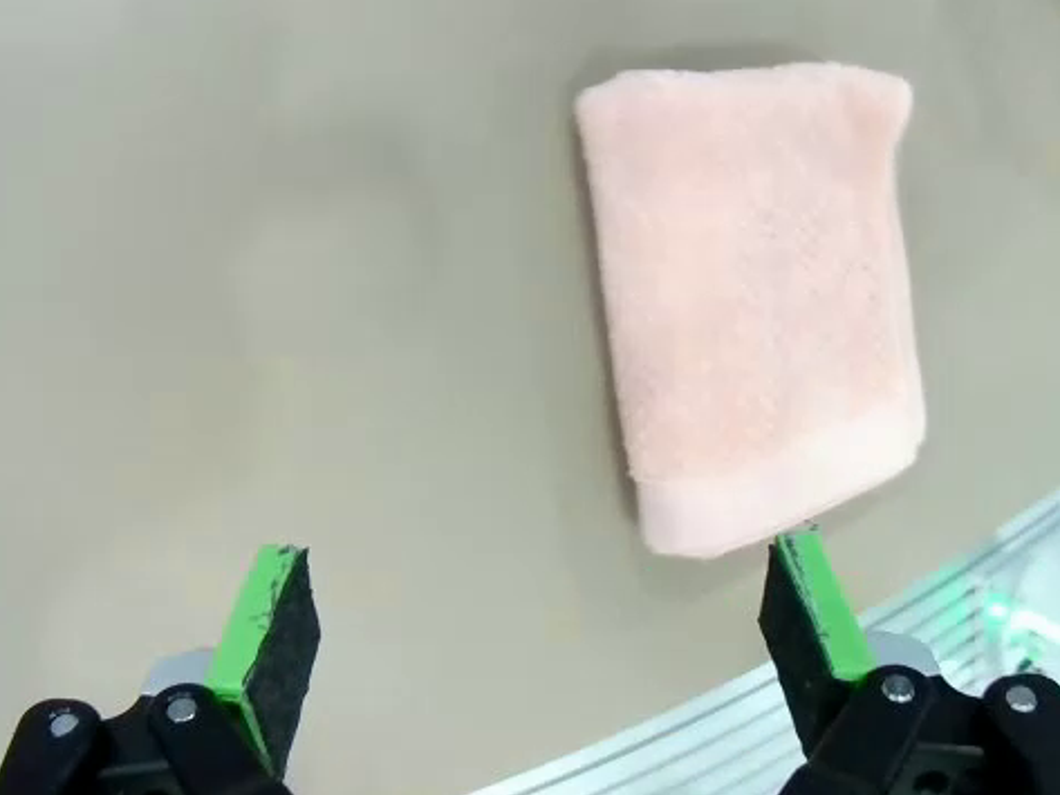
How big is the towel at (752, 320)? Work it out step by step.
True size: about 24.0 cm
Opposite edges: (742, 70), (762, 537)
Size in the image = sqrt((762 - 742)^2 + (537 - 70)^2) = 467 px
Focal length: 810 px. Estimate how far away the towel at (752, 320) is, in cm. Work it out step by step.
Distance = focal length * true size / size in the image = 810 * 24.0 / 467 = 41.6 cm
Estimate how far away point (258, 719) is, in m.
0.10
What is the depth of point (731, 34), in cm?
47.1
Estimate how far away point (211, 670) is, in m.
0.10
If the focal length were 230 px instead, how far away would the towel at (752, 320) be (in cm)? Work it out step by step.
Distance = focal length * true size / size in the image = 230 * 24.0 / 467 = 11.8 cm
